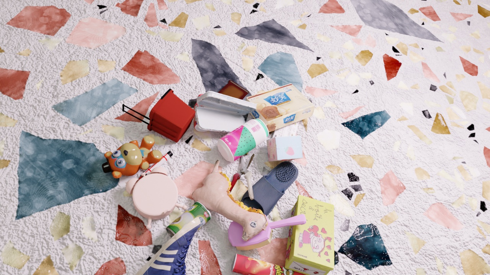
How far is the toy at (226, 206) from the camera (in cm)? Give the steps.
Edges: (205, 177), (254, 236)
Physical size parallel to the image plane: about 22.9 cm
Size in pixels = sqrt((254 - 205)^2 + (236 - 177)^2) = 77 px
Focal length: about 350 px
Distance from the camera = focal length * physical size / size in pixels = 350 * 22.9 / 77 = 104.1 cm
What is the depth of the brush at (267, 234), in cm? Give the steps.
Edges: (228, 230), (306, 222)
Physical size parallel to the image plane: about 22.7 cm
Size in pixels = sqrt((306 - 228)^2 + (230 - 222)^2) = 78 px
Distance from the camera = focal length * physical size / size in pixels = 350 * 22.7 / 78 = 101.9 cm
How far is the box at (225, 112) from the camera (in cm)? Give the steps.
Edges: (194, 106), (256, 108)
Physical size parallel to the image plane: about 20.7 cm
Size in pixels = sqrt((256 - 194)^2 + (108 - 106)^2) = 62 px
Distance from the camera = focal length * physical size / size in pixels = 350 * 20.7 / 62 = 116.9 cm
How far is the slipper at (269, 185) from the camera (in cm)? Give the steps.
Edges: (289, 161), (253, 207)
Physical size parallel to the image plane: about 18.8 cm
Size in pixels = sqrt((289 - 253)^2 + (207 - 161)^2) = 58 px
Distance from the camera = focal length * physical size / size in pixels = 350 * 18.8 / 58 = 113.4 cm
